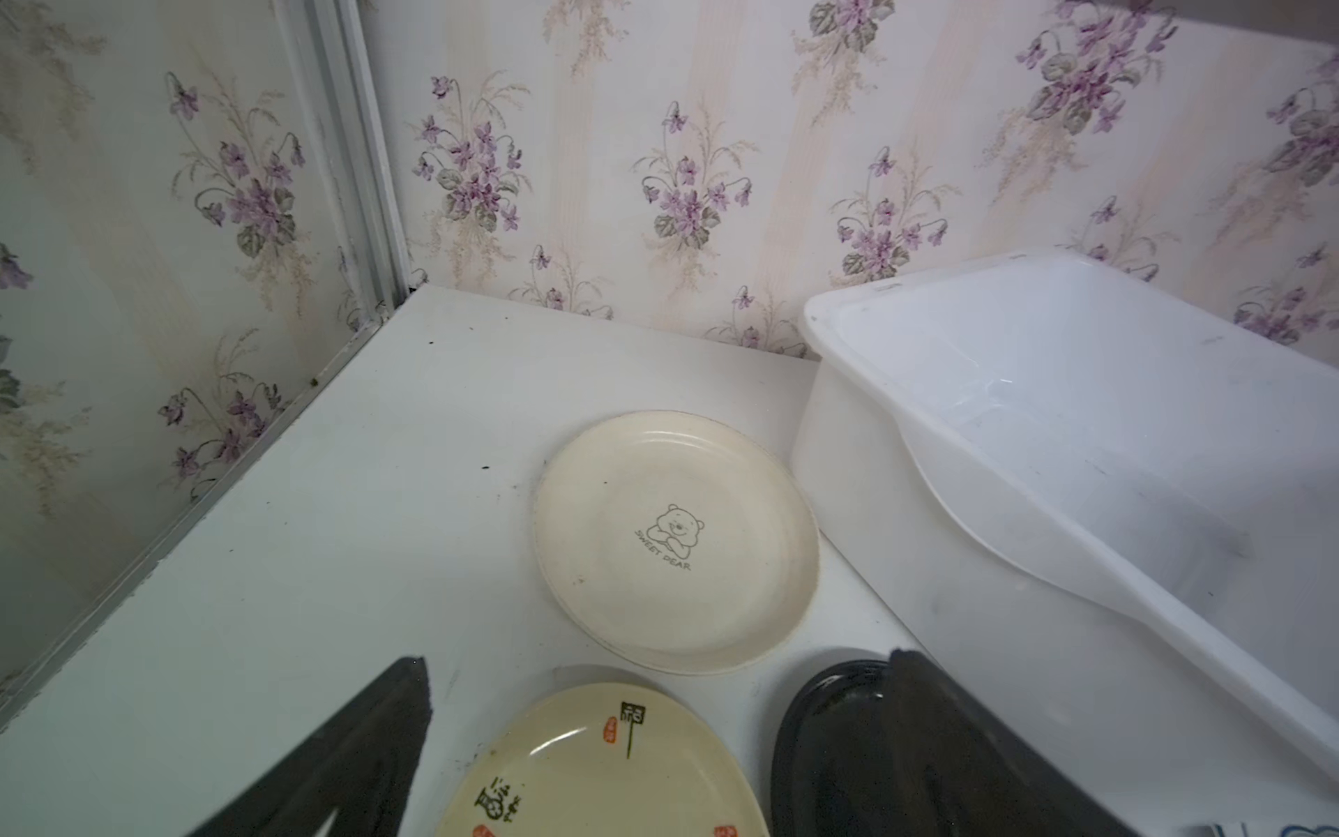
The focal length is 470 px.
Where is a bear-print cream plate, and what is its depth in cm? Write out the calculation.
Position in the image: (676, 533)
Edge pixels: (535, 543), (818, 543)
Size in the image = 818 - 535 = 283 px
Actual size ≈ 19.6 cm
Depth = focal length × actual size / size in the image = 470 × 19.6 / 283 = 32.6 cm
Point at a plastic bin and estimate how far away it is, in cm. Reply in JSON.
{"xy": [1067, 457], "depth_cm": 48.0}
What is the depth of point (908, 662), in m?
0.09
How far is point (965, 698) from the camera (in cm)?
7.7
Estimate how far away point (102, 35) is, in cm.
26.6
